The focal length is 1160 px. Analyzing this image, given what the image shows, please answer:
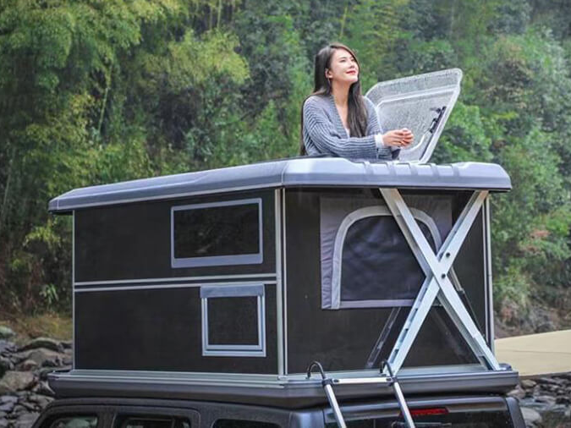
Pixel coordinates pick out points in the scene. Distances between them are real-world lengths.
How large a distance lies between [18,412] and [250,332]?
11.1 meters

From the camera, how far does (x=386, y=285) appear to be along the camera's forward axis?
14.0 ft

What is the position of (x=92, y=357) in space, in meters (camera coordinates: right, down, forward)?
(-0.81, 0.61, 4.92)

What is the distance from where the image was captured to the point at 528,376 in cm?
750

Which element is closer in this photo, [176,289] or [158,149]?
[176,289]

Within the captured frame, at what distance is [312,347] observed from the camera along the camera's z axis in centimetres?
408

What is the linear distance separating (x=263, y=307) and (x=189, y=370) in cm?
50

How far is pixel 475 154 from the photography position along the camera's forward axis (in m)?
19.8

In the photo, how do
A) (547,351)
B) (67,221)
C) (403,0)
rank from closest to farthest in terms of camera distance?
1. (547,351)
2. (67,221)
3. (403,0)

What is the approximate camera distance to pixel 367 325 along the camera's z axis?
166 inches

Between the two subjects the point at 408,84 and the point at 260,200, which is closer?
the point at 260,200

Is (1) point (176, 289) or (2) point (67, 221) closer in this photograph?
(1) point (176, 289)

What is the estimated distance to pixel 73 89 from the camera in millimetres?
16860

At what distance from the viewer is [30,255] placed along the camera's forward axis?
16.5 meters

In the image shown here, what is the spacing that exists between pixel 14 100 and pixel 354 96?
12.5 meters

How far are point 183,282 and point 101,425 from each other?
67 centimetres

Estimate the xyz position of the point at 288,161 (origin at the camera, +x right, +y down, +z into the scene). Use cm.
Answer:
(1, -18, 394)

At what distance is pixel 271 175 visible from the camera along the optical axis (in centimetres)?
396

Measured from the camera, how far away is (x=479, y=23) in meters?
20.9

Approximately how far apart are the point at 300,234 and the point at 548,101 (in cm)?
1758

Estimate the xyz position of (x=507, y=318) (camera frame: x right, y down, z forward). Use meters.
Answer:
(3.68, 1.73, 19.33)

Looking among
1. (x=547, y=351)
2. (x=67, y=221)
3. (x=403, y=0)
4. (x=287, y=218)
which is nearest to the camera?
(x=287, y=218)

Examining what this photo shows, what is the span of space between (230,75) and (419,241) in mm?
14404
